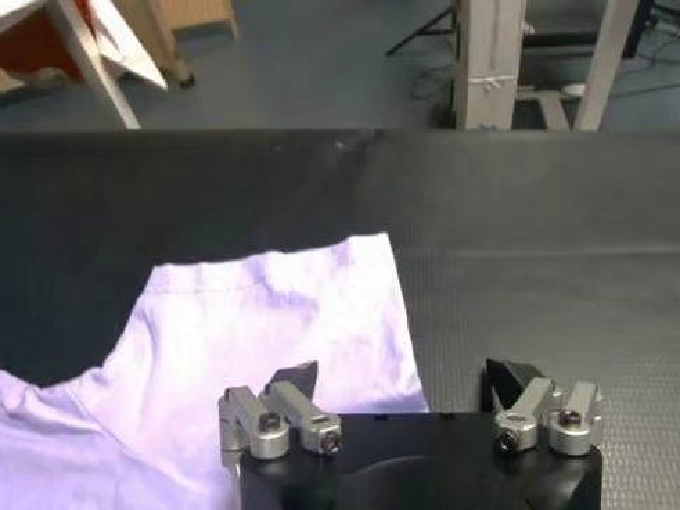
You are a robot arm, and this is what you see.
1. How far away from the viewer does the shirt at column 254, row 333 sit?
263 mm
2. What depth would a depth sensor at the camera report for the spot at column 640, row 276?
245 mm
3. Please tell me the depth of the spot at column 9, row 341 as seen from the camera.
288 mm
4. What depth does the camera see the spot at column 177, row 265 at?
306 mm
